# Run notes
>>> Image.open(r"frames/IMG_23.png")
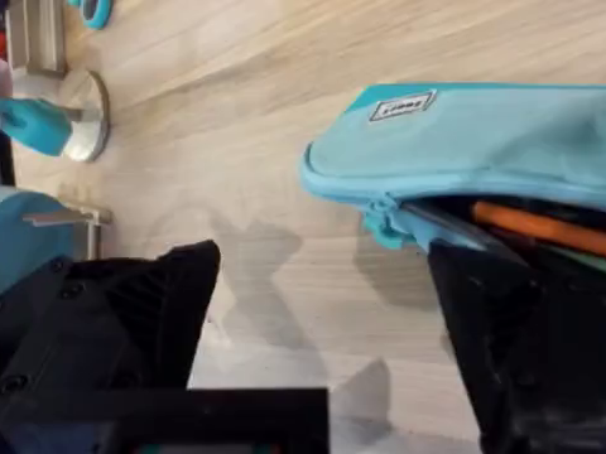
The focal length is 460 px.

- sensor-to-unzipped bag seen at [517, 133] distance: 174 mm.
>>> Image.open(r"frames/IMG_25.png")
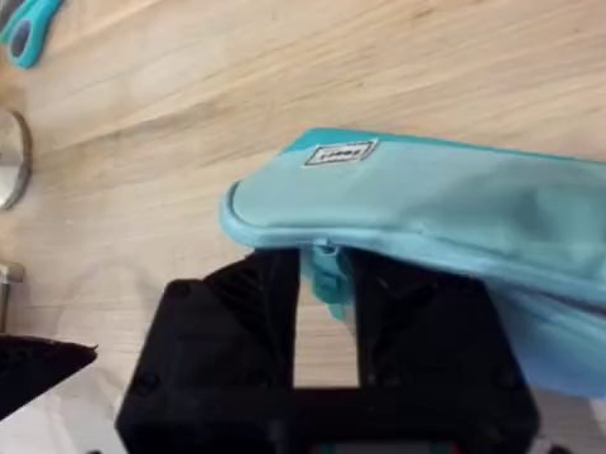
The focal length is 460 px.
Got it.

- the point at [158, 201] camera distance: 352 mm.
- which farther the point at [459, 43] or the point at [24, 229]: The point at [24, 229].
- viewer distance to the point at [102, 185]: 388 mm.
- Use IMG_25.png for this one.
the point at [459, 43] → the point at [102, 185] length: 296 mm.
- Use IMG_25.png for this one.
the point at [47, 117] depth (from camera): 435 mm.
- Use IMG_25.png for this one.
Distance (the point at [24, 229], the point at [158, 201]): 184 mm.
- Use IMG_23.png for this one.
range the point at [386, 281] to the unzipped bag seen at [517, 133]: 152 mm.
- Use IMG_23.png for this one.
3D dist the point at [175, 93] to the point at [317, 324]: 245 mm.
